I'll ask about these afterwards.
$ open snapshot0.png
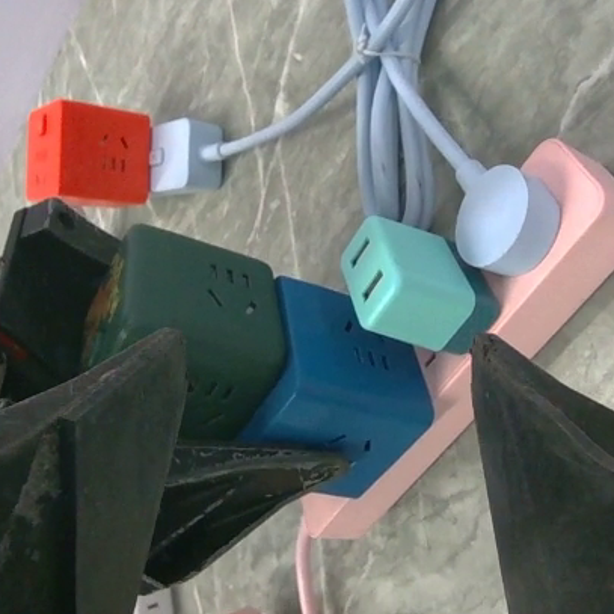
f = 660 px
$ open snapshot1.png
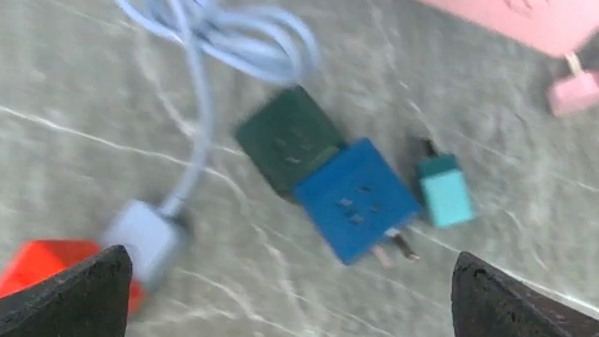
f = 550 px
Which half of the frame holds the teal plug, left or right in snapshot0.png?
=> Right
